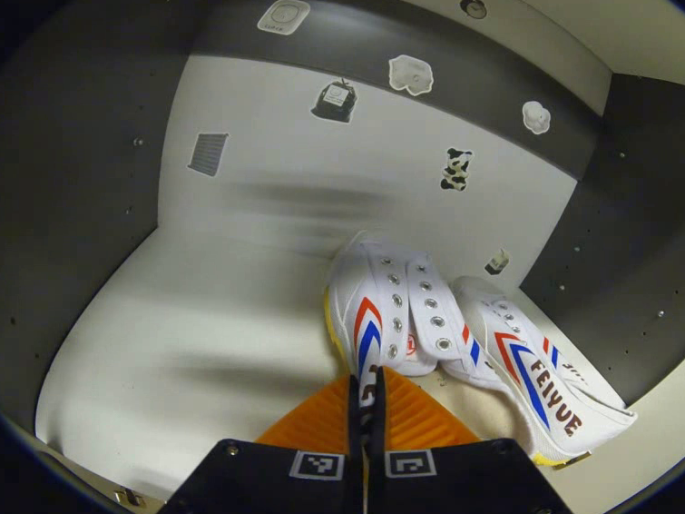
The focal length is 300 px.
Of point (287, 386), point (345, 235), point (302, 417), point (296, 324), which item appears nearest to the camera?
point (302, 417)

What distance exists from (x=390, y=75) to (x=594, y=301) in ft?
1.203

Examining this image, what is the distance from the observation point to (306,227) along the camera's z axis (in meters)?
0.283

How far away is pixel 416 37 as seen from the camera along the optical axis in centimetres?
18.0

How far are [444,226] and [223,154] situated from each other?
0.241 meters

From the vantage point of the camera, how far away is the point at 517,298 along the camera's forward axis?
0.357 meters

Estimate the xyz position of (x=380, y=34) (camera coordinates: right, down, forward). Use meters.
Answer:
(0.027, -0.215, 0.178)

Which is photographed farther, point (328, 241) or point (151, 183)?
point (328, 241)

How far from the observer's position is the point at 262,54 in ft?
0.590

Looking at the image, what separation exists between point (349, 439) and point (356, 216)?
9.22 inches

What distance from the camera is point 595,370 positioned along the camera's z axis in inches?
8.89

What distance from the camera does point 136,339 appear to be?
5.71 inches

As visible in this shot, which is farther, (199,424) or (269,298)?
(269,298)

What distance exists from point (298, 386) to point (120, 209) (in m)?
0.194

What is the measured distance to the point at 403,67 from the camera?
0.651ft

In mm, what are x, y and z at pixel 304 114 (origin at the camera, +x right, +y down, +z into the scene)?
(-35, -136, 219)

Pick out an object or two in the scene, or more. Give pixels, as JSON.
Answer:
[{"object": "white shoe", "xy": [380, 311]}]

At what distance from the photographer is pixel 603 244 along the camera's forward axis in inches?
9.78
